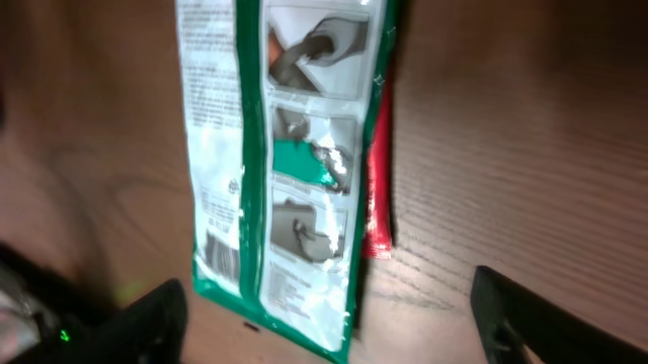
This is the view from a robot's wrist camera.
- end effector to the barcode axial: 11.7 cm
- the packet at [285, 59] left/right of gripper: left
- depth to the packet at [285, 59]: 16.4 cm
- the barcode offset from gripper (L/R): left: 7.1 cm
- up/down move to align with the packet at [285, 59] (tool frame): up: 5.8 cm
